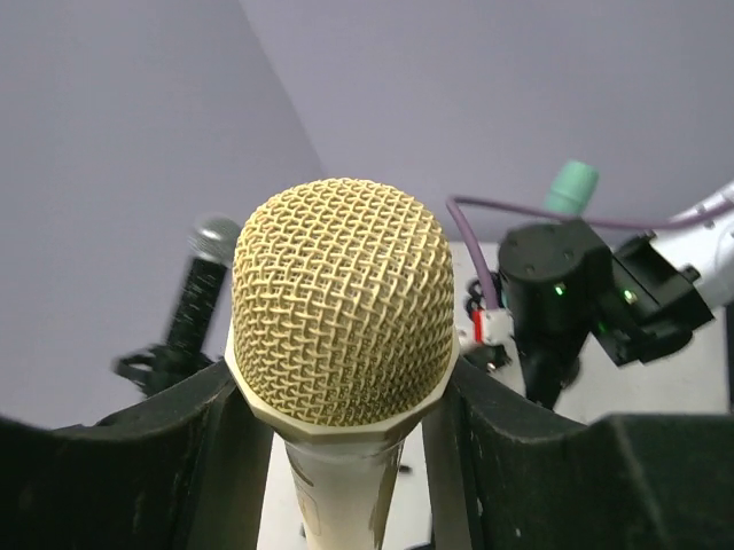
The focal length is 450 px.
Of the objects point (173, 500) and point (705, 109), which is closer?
point (173, 500)

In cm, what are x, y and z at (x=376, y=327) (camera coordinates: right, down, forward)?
(0.1, 0.8, 8.1)

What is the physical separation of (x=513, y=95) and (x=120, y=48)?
0.581 meters

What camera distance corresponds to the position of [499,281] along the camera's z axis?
330 mm

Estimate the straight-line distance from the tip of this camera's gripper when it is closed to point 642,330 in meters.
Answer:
0.271

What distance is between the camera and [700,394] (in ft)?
1.960

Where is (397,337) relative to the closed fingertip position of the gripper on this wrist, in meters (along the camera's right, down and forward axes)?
(0.011, -0.008, -0.065)

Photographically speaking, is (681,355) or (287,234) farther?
(681,355)

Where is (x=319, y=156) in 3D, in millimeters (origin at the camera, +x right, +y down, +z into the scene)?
(-110, -271, 979)

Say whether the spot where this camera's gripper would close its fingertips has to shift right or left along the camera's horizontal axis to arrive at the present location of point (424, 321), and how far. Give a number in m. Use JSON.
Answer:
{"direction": "right", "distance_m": 0.017}

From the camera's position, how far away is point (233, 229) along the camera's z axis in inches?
17.29

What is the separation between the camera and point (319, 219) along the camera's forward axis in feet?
0.284

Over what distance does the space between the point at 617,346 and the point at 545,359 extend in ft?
0.191

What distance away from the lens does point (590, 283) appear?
12.14 inches

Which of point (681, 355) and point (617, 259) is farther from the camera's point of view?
point (681, 355)

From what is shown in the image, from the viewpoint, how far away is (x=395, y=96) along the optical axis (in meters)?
0.803

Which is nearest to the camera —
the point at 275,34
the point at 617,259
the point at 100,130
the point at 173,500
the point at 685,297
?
the point at 173,500

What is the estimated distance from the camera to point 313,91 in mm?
858

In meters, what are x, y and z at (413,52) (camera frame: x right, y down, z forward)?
(0.071, -0.373, 0.730)

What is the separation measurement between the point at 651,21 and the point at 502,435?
28.35 inches

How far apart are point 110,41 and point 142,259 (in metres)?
0.291

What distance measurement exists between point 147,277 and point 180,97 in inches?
10.96

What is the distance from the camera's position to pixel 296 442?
0.316 feet

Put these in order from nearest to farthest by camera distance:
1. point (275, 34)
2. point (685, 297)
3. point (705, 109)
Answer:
1. point (685, 297)
2. point (705, 109)
3. point (275, 34)

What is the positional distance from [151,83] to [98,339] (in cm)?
37.0

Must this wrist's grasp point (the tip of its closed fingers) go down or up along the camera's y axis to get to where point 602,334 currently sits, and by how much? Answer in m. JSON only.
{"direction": "down", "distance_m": 0.023}

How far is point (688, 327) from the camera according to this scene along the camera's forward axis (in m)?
0.327
